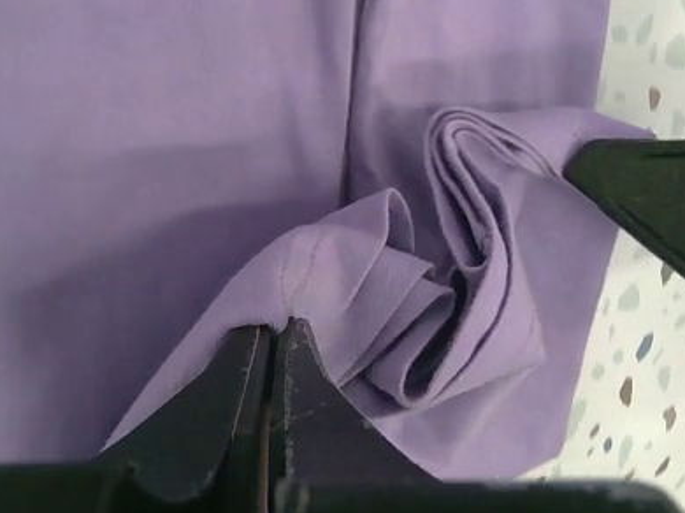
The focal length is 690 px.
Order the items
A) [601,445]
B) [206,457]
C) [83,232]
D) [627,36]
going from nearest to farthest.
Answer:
1. [206,457]
2. [83,232]
3. [627,36]
4. [601,445]

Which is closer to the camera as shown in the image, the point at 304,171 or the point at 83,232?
the point at 83,232

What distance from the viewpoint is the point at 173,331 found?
0.617 feet

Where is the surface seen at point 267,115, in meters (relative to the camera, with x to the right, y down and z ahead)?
(-0.021, -0.039, 0.186)

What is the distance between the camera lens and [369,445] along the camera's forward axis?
82mm

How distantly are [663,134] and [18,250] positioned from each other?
284 millimetres

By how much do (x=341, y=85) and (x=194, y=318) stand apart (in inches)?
3.08

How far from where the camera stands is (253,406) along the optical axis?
3.73 inches

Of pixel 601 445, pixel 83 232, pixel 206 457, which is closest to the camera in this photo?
pixel 206 457

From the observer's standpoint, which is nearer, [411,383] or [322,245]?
[322,245]

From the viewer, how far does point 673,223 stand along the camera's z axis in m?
0.19

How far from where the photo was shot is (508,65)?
23.5cm

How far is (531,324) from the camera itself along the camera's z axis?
207mm

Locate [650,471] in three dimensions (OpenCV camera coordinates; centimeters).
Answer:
(18.4, 12.8, 42.3)

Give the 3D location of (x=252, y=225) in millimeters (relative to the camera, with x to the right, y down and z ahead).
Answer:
(-26, -9, 194)

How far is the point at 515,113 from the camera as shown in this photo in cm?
19.0

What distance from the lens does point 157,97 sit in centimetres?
16.7

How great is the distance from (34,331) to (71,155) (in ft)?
0.15

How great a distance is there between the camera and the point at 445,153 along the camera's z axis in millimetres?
180

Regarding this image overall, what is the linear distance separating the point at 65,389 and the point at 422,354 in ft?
0.31

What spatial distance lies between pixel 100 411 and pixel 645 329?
0.29m

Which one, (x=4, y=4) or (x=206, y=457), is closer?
(x=206, y=457)

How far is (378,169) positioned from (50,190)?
9.6 cm
